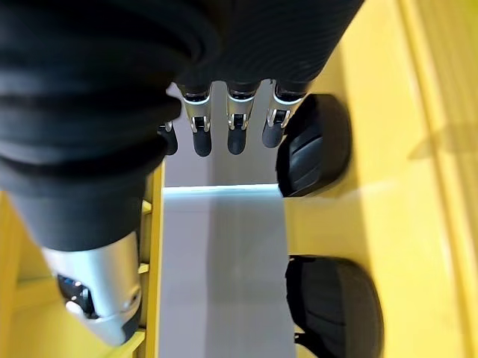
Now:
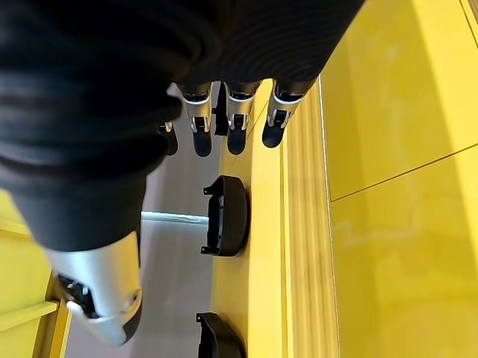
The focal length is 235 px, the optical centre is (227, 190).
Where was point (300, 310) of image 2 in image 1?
[470, 197]
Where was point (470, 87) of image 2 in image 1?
out of view
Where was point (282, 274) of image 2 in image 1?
[434, 161]
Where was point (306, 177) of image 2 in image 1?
[446, 41]
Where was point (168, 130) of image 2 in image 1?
on the gripper
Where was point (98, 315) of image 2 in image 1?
on the gripper
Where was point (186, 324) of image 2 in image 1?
[256, 291]
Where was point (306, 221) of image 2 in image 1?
[457, 93]
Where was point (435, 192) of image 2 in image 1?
out of view
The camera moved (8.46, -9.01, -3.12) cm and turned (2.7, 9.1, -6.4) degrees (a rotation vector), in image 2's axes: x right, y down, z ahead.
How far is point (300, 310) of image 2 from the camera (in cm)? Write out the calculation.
Match in image 1: (470, 197)
Lens distortion: small
Without the rotation = (470, 197) rotated by (-2.7, -9.1, 6.4) degrees = (402, 228)
Shift in x = 402 - 300 = 102 px
Pixels from centre = 402 - 227 = 175 px
Depth = (focal length * move right - pixels from centre * move ahead) / shift = (235 * 8.46 - 175 * (-3.12)) / 102 = (1988.1 - (-546)) / 102 = 2534.1 / 102 = 24.8 cm
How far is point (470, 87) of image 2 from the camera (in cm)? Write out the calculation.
Match in image 1: out of view, so can't triangulate
Depth by eye ≈ 34.9 cm
